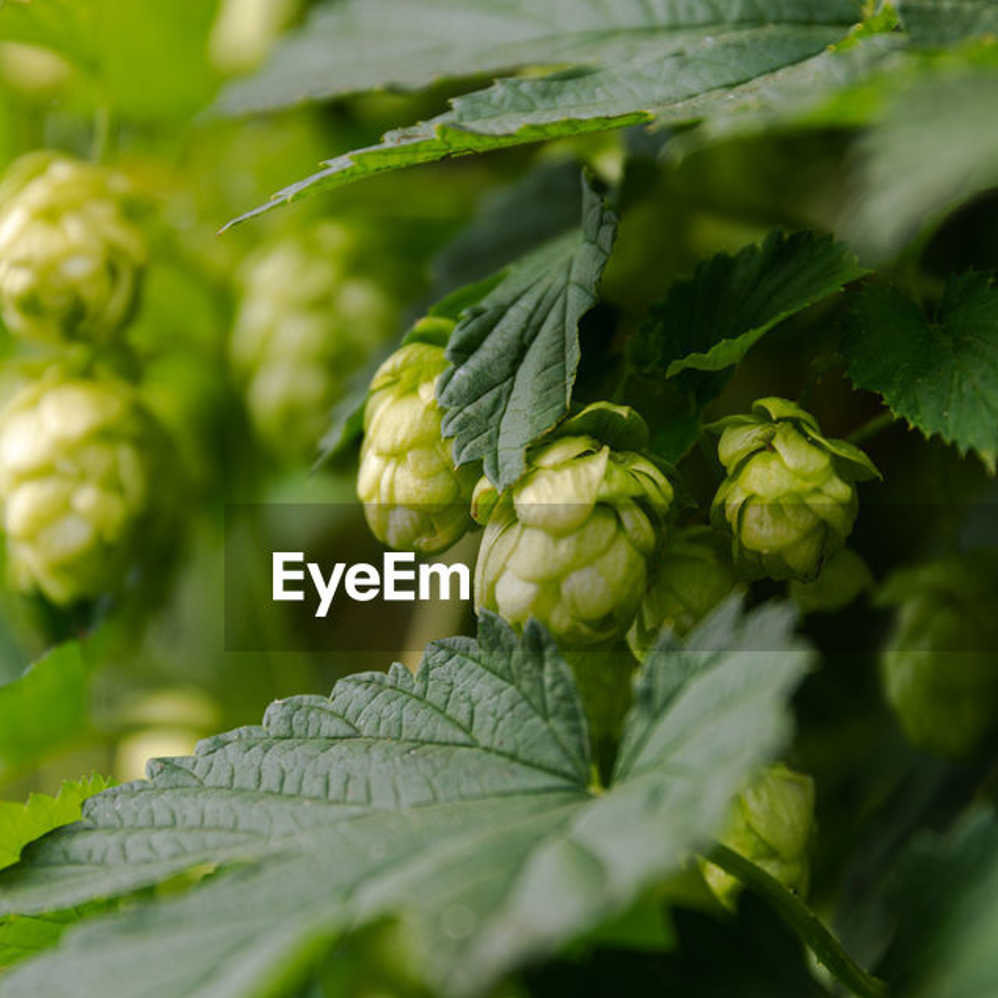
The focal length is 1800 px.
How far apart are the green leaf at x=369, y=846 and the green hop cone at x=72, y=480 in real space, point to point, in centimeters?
12.1 cm.

